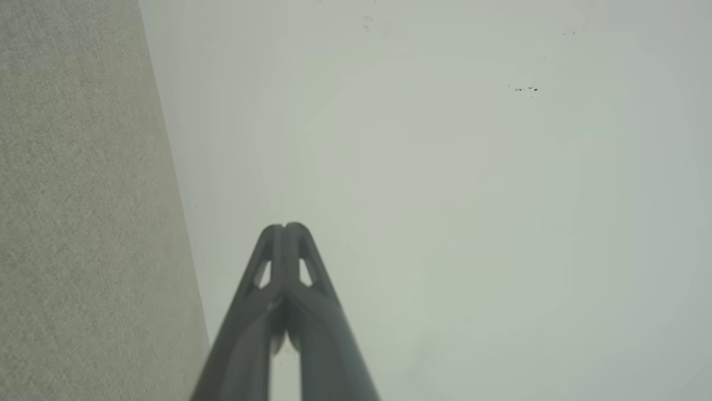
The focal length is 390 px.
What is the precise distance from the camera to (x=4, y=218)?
151 mm

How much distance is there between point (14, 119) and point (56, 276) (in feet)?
0.275

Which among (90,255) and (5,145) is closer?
(5,145)

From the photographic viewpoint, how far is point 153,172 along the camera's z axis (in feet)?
0.993

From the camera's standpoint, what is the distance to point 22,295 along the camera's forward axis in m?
0.161

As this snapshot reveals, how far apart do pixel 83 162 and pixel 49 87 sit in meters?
0.046

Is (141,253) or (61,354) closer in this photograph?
(61,354)

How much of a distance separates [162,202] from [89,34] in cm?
15.1

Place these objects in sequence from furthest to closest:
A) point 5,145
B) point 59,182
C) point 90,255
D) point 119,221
point 119,221, point 90,255, point 59,182, point 5,145

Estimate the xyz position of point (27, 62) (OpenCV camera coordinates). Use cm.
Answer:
(-15.7, -6.7, 16.4)

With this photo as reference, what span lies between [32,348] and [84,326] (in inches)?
1.63

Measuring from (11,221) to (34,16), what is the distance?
10.2 centimetres

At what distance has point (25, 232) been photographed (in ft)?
0.535

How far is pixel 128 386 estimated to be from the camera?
0.261 meters

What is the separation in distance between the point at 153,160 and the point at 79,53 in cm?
11.2

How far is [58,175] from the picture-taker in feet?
0.610

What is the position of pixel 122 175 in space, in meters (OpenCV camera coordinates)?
(-0.164, -0.018, 0.252)

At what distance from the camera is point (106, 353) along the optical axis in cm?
23.0

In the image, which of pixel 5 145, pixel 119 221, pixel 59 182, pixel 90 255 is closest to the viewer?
pixel 5 145

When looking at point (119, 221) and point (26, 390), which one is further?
point (119, 221)

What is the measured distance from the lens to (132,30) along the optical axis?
27.1cm

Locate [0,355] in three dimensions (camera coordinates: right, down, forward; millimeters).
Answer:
(-159, 70, 148)

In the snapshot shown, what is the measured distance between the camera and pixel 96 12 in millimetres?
223
